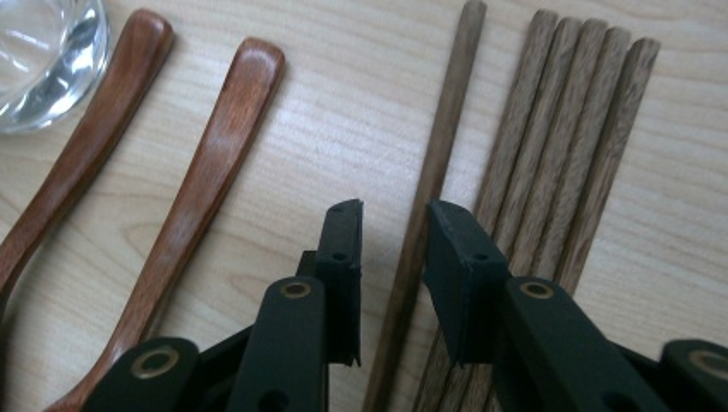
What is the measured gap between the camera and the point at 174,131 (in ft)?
0.41

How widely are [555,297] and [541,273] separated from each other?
4.5 cm

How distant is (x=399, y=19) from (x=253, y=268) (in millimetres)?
95

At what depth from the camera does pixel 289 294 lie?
68 millimetres

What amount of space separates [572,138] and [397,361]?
0.282ft

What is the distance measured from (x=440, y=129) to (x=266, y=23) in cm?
7.0

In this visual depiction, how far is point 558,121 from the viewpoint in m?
0.11

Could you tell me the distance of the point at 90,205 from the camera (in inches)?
4.83

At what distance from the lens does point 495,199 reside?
111 millimetres

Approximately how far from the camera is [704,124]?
0.379 feet

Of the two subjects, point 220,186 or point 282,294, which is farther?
point 220,186

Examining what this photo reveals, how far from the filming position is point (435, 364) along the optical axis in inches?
4.29

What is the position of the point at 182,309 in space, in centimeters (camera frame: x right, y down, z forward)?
(-5.7, 3.3, 11.7)

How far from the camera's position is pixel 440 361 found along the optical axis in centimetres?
10.9

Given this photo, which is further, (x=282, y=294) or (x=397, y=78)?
(x=397, y=78)

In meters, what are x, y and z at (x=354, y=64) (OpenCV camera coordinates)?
(-0.003, -0.047, 0.124)

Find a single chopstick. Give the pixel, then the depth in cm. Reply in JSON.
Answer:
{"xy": [442, 146], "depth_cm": 11.8}

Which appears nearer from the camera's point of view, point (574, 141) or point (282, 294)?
point (282, 294)
